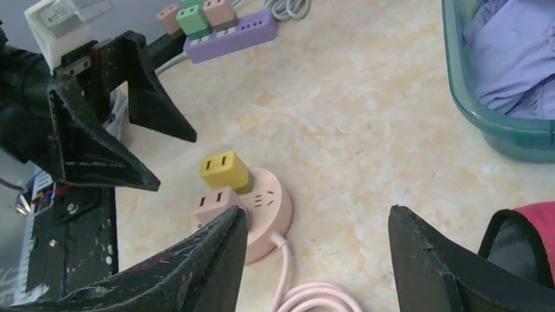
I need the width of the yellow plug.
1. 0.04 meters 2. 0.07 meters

1. 0.04 meters

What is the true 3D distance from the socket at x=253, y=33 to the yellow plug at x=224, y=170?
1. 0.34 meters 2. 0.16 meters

1. 0.34 meters

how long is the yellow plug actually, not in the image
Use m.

0.05 meters.

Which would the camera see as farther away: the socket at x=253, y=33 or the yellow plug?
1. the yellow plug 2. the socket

2. the socket

